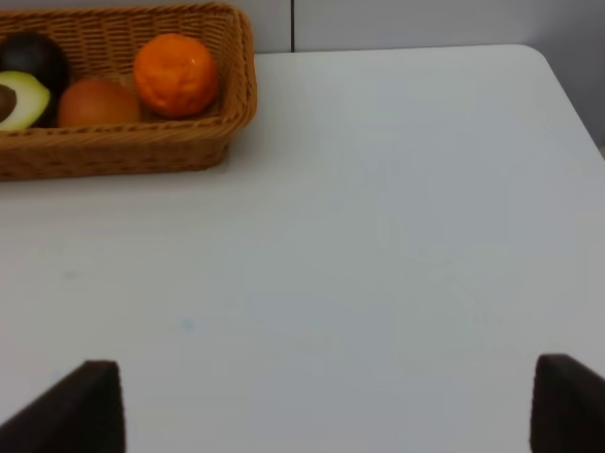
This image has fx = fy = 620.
distance from camera to the spot at pixel <401, 126> (centimeters): 59.3
the spot at pixel <481, 107> camera distance (centimeters): 61.5
distance from the spot at pixel <508, 336> to the spot at pixel <381, 336> (centimeters): 8.8
distance camera to the spot at pixel <30, 211> (centimeters): 51.1
the spot at pixel <172, 2> depth from viewpoint (centimeters): 62.0
the spot at pixel <481, 107> to the spot at pixel <172, 2> straight line (centimeters): 32.1
